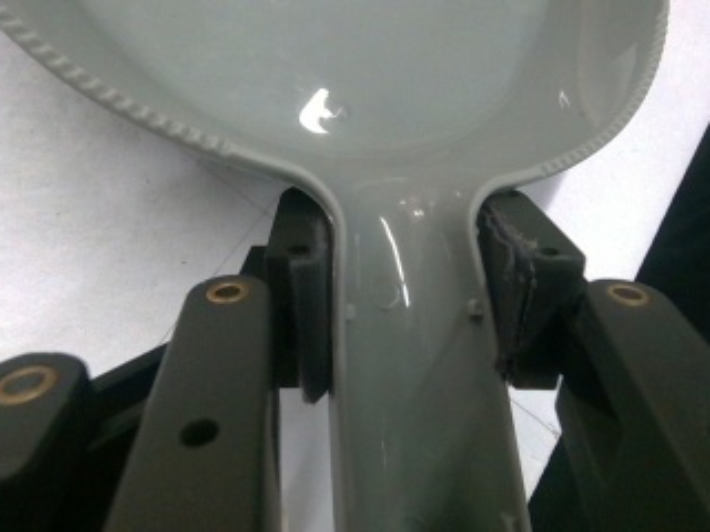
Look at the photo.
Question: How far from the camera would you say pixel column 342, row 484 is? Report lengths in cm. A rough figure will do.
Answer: It's roughly 8 cm from the lens.

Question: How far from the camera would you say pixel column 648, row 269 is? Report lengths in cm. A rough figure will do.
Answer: It's roughly 26 cm from the lens.

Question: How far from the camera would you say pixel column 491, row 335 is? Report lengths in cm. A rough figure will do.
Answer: It's roughly 9 cm from the lens.

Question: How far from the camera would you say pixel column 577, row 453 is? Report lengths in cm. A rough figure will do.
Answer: It's roughly 8 cm from the lens.

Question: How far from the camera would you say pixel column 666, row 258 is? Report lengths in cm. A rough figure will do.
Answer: It's roughly 26 cm from the lens.

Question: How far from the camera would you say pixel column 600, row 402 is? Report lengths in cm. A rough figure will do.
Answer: It's roughly 7 cm from the lens.

